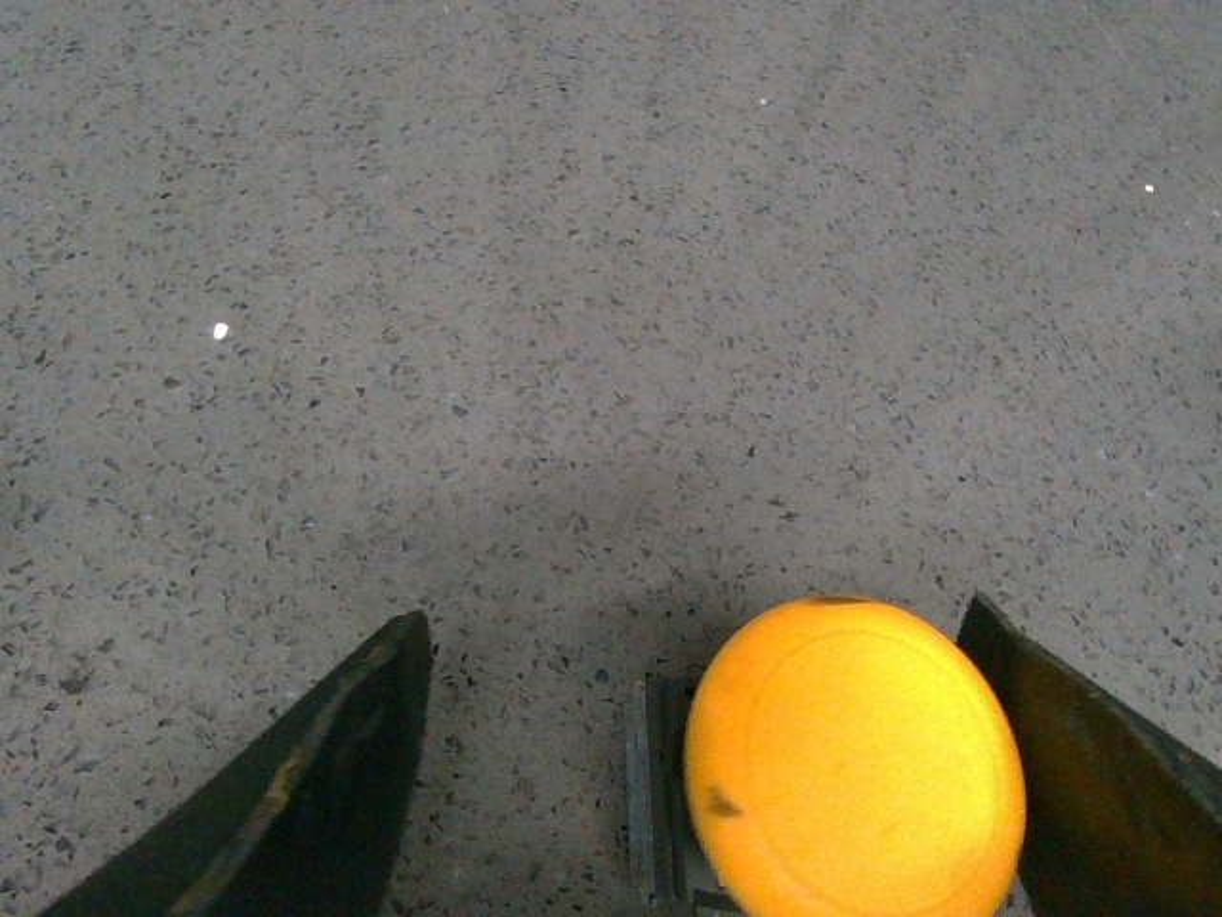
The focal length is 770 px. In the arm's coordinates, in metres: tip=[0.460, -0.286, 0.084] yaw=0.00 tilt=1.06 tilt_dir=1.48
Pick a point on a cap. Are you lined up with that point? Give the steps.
Cap: pixel (852, 757)
Where the gripper would land if lowered vertically: (608, 716)
Offset right in the picture ≈ 0.013 m
Offset up in the picture ≈ -0.019 m
Picture right, in the arm's axes = (cos(yaw), sin(yaw)) = (cos(0.00), sin(0.00)) = (1.000, 0.000)
Picture up, in the arm's axes = (-sin(yaw), cos(yaw)) = (0.000, 1.000)
Move = offset right * picture right + offset up * picture up = 0.013 * (1.000, 0.000) + (-0.019) * (0.000, 1.000) = (0.013, -0.019) m
New position = tip + move = (0.460, -0.286) + (0.013, -0.019) = (0.473, -0.305) m
Length of the move = sqrt(0.013^2 + (-0.019)^2) = 0.023 m
Lined up (within 0.02 m)? 0.023 >= 0.02, so no
